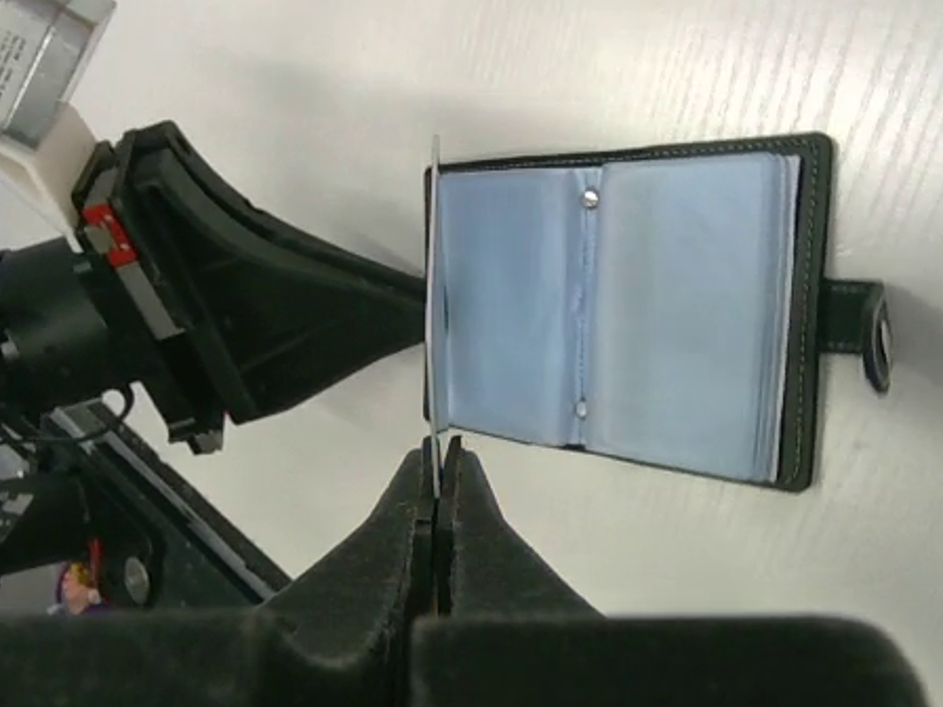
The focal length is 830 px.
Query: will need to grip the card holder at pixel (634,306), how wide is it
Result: 0.103 m
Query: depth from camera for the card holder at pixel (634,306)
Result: 0.267 m
